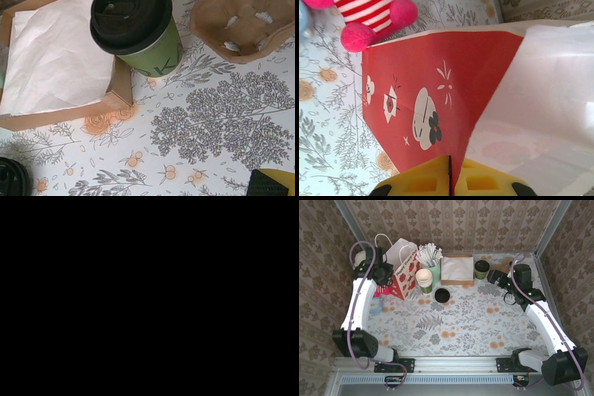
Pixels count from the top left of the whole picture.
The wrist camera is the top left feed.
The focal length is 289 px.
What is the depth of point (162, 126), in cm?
34.5
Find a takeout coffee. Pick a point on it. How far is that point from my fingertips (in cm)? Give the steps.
Where the fingertips would meet: pixel (108, 184), depth ≈ 9.3 cm
Takeout coffee: pixel (140, 34), depth ≈ 27.0 cm
Ahead = object depth − fingertip depth = 27.0 − 9.3 = 17.7 cm
Right of the fingertips ≈ 3.2 cm
Down from the fingertips ≈ -7.3 cm
Distance = √(ahead² + right² + down²) = √(17.7² + 3.2² + (-7.3)²) = 19.4 cm
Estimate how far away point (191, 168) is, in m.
0.31
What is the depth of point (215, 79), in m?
0.34
